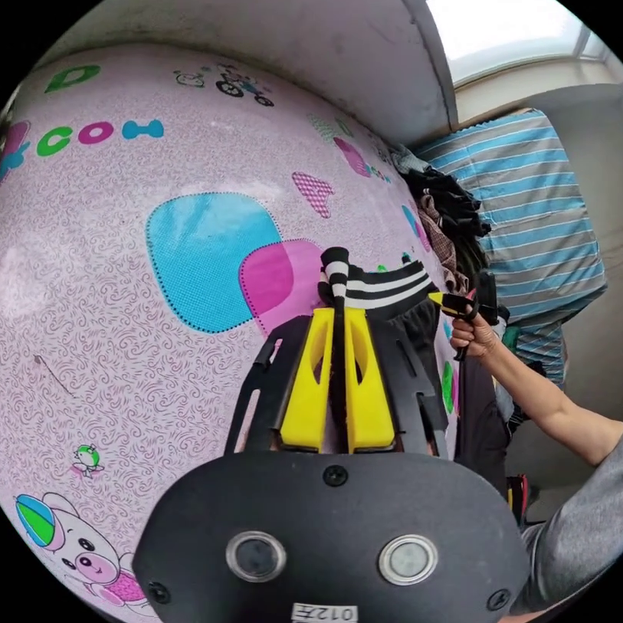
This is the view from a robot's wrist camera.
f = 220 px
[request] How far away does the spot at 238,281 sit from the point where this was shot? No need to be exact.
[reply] I'd estimate 20cm.
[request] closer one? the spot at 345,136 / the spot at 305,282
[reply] Looks like the spot at 305,282.
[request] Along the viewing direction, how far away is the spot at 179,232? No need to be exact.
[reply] It's 17cm away.
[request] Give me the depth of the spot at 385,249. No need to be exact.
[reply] I'd say 46cm.
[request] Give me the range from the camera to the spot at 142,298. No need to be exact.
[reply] Somewhere near 14cm.
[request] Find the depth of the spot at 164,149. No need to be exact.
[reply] It's about 17cm away.
